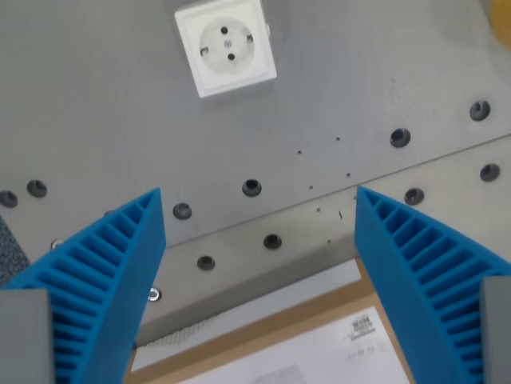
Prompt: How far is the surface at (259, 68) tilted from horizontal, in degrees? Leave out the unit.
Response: 3

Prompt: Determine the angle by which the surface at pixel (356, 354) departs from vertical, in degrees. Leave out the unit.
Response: 86

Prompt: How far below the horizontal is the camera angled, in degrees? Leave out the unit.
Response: 66

